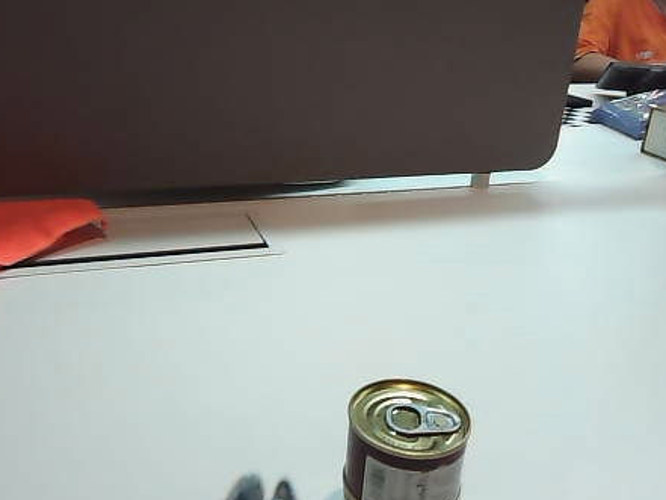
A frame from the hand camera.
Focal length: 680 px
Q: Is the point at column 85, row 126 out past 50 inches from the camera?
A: No.
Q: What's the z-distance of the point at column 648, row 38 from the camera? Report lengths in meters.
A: About 1.81 meters.
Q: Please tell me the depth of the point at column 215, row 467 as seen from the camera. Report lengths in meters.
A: About 0.37 meters.
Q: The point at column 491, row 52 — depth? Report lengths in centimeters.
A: About 78 centimeters.
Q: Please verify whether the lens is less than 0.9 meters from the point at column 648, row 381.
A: Yes.
